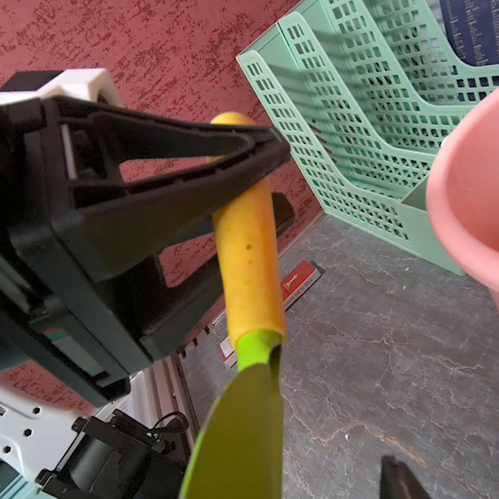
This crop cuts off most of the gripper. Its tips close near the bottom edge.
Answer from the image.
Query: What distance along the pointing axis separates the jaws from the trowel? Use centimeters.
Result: Around 4.4cm
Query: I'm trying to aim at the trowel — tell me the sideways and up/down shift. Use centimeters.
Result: 1.8cm to the left, then 4.3cm up
